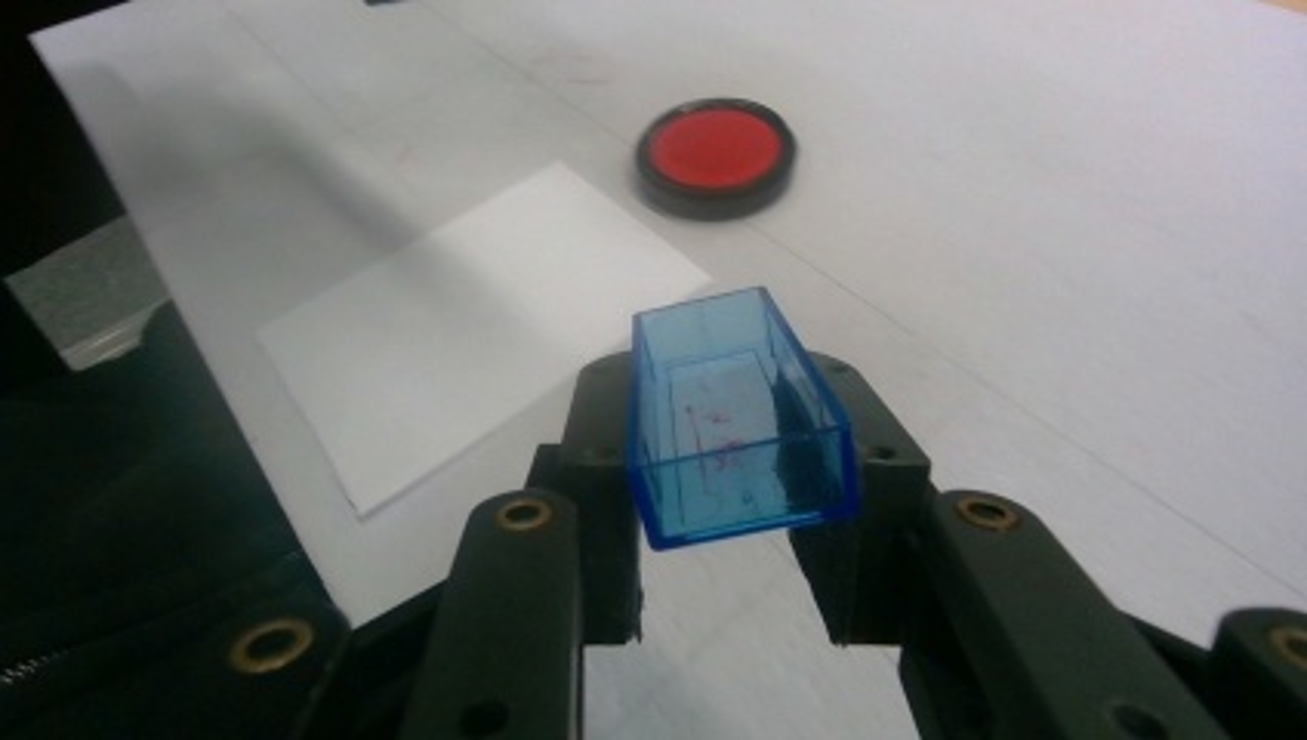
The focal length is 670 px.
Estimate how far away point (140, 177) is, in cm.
33.0
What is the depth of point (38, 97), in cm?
96.9
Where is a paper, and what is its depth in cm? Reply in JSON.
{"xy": [463, 334], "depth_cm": 25.3}
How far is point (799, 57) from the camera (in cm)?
34.6
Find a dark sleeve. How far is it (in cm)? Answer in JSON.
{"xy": [140, 464], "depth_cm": 25.3}
